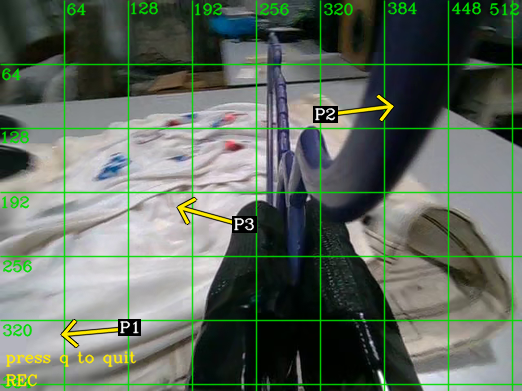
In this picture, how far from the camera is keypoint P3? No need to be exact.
295 millimeters
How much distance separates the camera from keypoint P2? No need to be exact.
44 millimeters
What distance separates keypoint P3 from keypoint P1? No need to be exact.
140 millimeters
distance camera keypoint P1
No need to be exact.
173 millimeters
